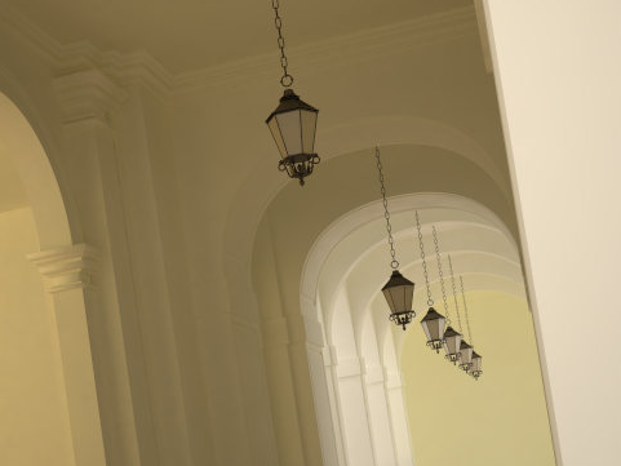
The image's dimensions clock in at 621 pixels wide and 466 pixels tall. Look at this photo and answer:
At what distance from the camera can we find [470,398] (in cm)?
3940

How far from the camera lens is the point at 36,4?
11.9 metres

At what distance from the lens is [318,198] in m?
18.7

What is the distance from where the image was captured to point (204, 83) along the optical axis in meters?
14.4

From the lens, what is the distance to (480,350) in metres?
39.6

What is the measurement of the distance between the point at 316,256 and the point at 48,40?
7560 mm

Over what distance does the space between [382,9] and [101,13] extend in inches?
128

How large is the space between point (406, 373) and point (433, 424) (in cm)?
203

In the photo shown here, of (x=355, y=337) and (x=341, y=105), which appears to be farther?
(x=355, y=337)

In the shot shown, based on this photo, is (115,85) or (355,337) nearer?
(115,85)

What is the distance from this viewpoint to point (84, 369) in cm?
1201

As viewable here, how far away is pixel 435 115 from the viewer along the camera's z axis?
13.9 meters

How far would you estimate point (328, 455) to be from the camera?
1848 centimetres

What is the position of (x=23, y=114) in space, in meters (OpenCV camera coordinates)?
(-2.91, -1.19, 11.66)

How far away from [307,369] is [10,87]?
8.17m

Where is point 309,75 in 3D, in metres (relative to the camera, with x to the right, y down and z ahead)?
(-0.02, -1.89, 14.29)

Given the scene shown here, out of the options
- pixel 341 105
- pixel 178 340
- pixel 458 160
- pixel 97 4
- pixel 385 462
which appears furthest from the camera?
pixel 385 462

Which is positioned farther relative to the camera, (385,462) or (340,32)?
(385,462)

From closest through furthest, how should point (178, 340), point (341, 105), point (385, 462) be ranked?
point (178, 340) → point (341, 105) → point (385, 462)

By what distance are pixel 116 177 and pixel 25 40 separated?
6.17ft

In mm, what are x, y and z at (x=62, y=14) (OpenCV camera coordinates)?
(-2605, -2257, 12226)

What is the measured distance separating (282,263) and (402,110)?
17.3ft

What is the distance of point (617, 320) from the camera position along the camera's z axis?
0.43 metres
